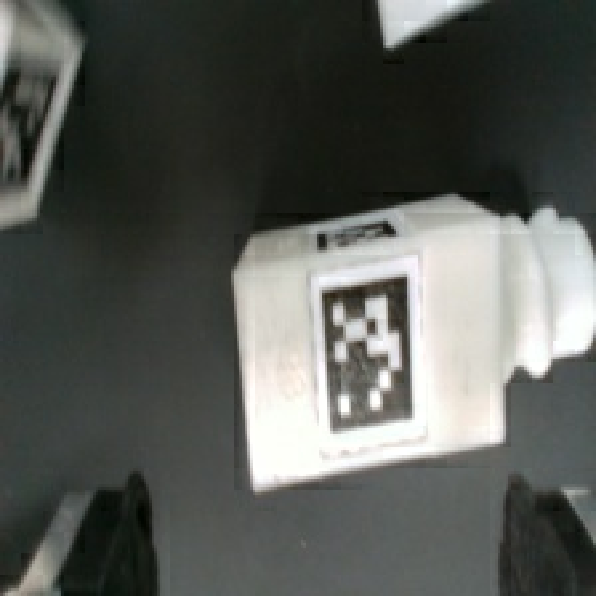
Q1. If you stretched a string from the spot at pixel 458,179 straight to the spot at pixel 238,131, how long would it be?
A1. 64 mm

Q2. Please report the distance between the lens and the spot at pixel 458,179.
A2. 121 mm

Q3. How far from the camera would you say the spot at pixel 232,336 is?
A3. 128 mm

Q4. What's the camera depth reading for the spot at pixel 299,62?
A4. 118 mm

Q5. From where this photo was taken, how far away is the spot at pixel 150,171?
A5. 122 mm

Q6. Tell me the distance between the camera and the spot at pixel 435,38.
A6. 116 mm

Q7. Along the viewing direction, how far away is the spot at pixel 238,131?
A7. 120 mm

